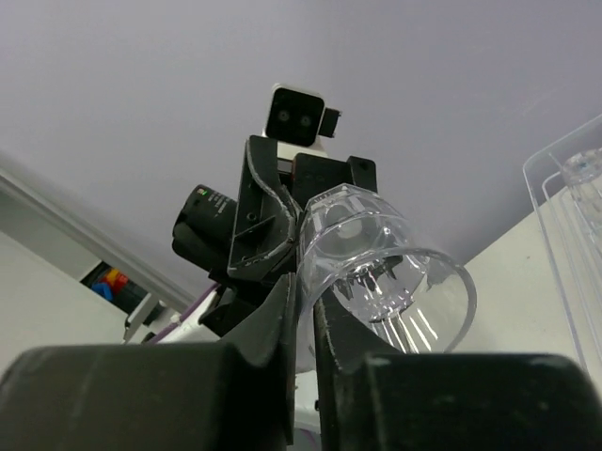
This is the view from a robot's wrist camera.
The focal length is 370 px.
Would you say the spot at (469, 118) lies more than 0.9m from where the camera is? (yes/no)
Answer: No
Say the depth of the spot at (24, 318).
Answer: 245.2cm
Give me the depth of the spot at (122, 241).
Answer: 73.3cm
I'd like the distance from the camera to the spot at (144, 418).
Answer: 3.0cm
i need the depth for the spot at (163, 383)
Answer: 3.2cm
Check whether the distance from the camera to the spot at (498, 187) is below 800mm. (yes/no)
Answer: Yes
